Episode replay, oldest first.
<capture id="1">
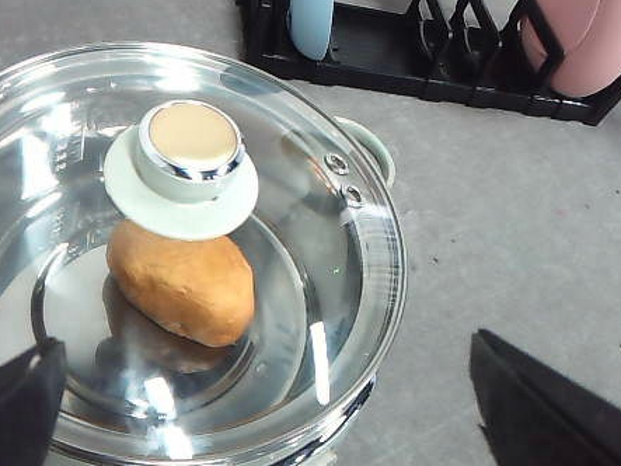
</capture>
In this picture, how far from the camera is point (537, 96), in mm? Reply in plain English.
Point (537, 96) has a depth from the camera of 683 mm.
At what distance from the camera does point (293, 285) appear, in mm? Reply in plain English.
Point (293, 285) sits 425 mm from the camera.
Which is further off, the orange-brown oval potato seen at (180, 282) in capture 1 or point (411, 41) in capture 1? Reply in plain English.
Comparing point (411, 41) in capture 1 and the orange-brown oval potato seen at (180, 282) in capture 1, the more distant object is point (411, 41) in capture 1.
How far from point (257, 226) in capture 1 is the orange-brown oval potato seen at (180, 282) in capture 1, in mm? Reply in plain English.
The real-world distance between the orange-brown oval potato seen at (180, 282) in capture 1 and point (257, 226) in capture 1 is approximately 110 mm.
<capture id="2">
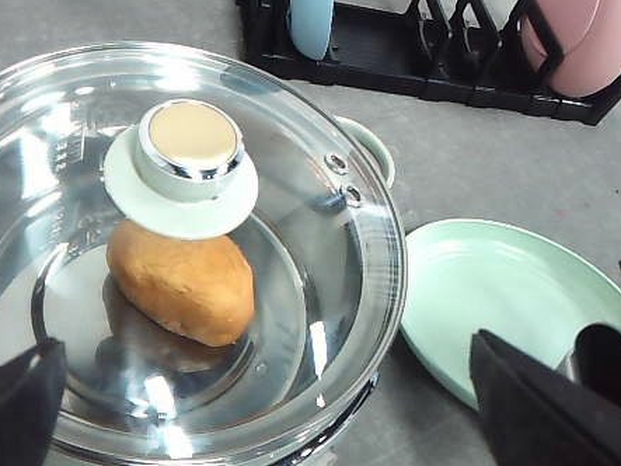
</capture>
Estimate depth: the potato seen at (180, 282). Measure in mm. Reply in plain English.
The potato seen at (180, 282) has a depth from the camera of 337 mm.
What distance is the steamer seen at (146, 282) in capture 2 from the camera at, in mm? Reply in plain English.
The range from the camera to the steamer seen at (146, 282) in capture 2 is 342 mm.
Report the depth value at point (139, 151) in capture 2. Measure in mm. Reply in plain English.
The depth of point (139, 151) in capture 2 is 268 mm.
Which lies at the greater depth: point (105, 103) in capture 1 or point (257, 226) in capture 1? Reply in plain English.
In terms of distance to the camera, between point (105, 103) in capture 1 and point (257, 226) in capture 1 the larger belongs to point (257, 226) in capture 1.
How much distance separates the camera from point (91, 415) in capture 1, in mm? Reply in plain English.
Seen from the camera, point (91, 415) in capture 1 lies at a depth of 344 mm.
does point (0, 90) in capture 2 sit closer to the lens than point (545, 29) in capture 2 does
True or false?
True
